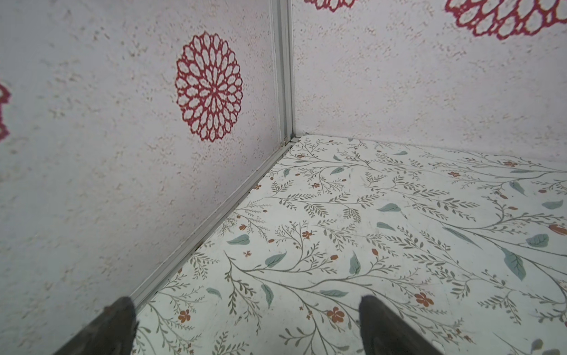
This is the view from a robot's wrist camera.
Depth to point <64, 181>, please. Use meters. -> ~0.223m
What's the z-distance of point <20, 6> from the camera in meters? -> ~0.170m
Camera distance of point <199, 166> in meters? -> ~0.401m
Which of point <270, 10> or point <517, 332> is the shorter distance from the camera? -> Point <517, 332>
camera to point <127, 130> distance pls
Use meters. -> ~0.274m
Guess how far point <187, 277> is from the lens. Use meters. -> ~0.285m
